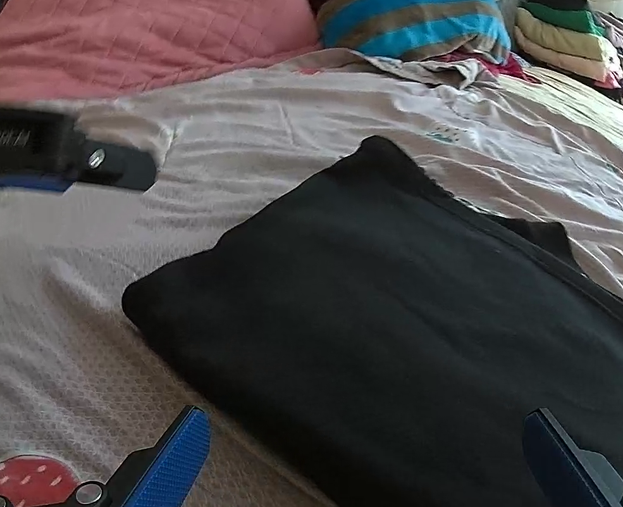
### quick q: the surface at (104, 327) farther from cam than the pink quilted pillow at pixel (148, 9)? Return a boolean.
False

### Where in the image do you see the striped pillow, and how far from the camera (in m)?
(407, 9), 0.648 m

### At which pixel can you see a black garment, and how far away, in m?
(432, 345), 0.151 m

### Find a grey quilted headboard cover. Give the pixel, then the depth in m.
The camera can't see the grey quilted headboard cover from here.

